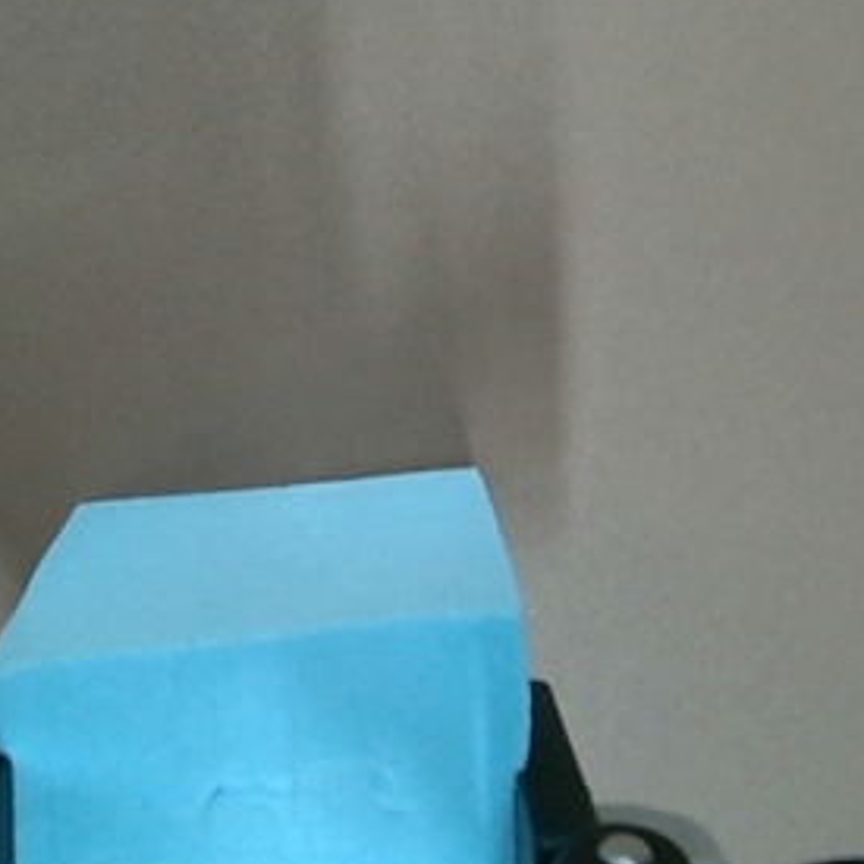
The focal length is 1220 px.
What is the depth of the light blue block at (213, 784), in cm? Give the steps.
Real size ~ 5.4 cm
Edge pixels: (18, 803), (521, 756)
Size in the image = sqrt((521 - 18)**2 + (803 - 756)**2) = 505 px
Depth = focal length * real size / size in the image = 1220 * 5.4 / 505 = 13.0 cm
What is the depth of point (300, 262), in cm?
17.8
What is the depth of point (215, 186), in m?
0.176
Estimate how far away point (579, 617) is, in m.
0.190
